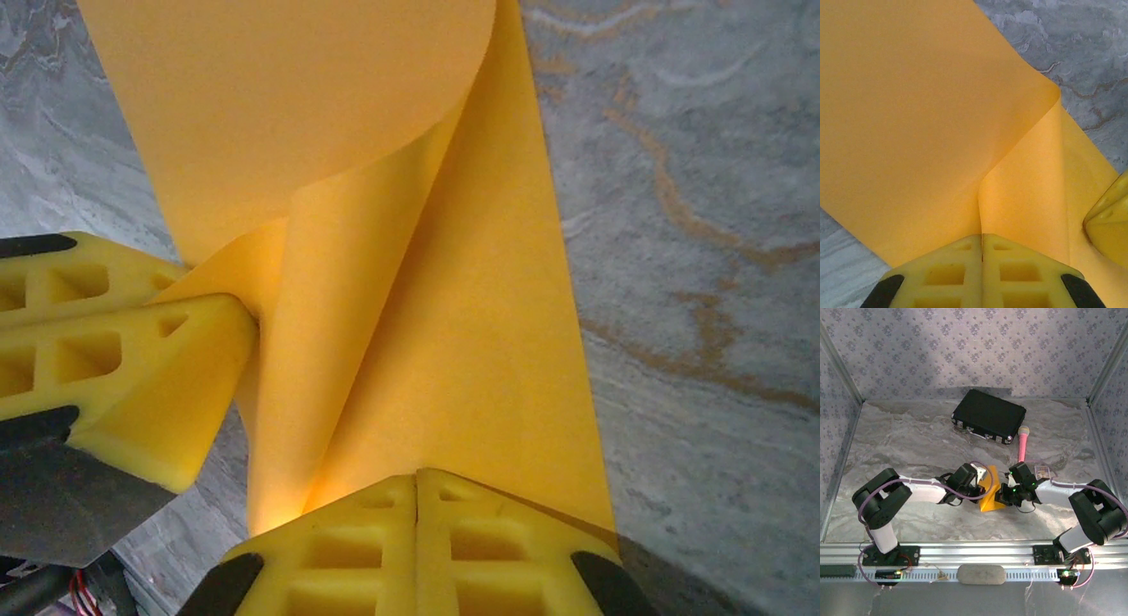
Depth estimate for point 465,486, please. Reply in plain English.
=> Roughly 8.3 centimetres from the viewpoint.
What is the distance between the camera and the paper at 436,308? Reply in plain English.
=> Somewhere near 7.6 centimetres.
What's the length of the vector from the paper at 436,308 to point 465,486? Reply in plain English.
=> About 3.1 centimetres.
Tell me if point 102,493 is nearer to the camera than 20 centimetres.
=> yep
Where along the depth axis is point 628,471, counting from the camera? Reply in plain English.
=> Close to 6.6 centimetres.
Depth to point 769,374, please. Reply in plain English.
=> The depth is 5.2 centimetres.
Determine the distance from point 769,374 to point 597,461. Reply in plain English.
=> Approximately 2.5 centimetres.
